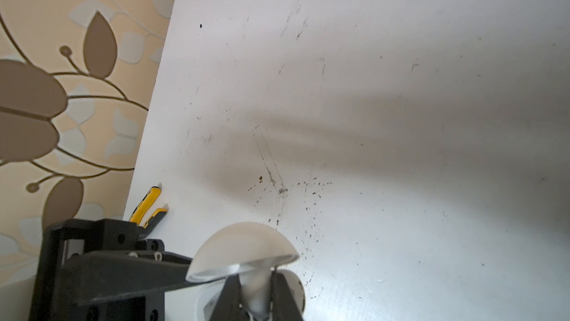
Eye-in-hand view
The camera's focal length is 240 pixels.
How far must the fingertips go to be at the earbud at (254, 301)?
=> 0.004 metres
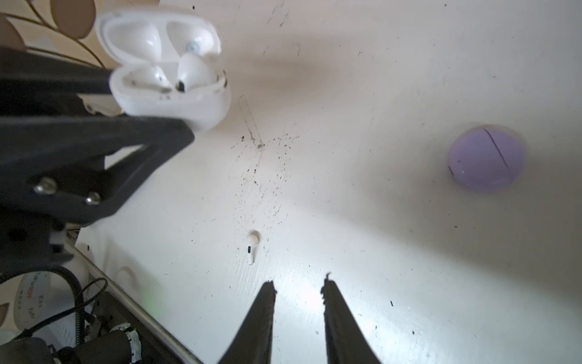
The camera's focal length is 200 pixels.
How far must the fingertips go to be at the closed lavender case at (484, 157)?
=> 0.180 metres
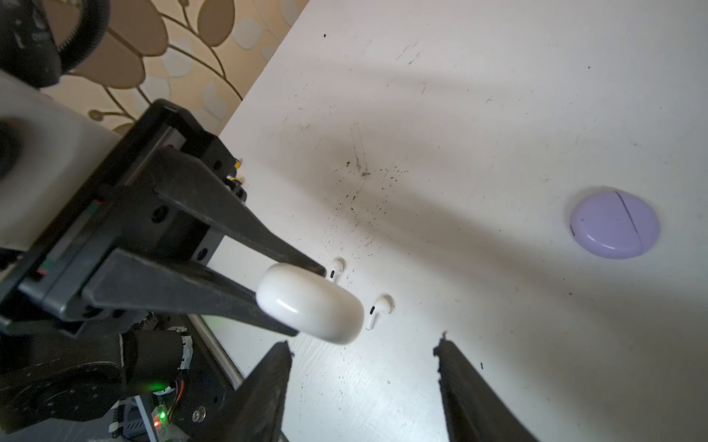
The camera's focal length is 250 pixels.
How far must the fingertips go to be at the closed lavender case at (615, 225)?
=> 0.211 metres
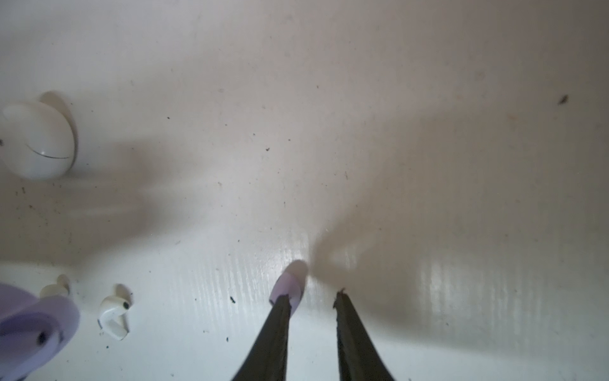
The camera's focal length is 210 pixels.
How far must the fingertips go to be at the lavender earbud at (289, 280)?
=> 0.023 metres
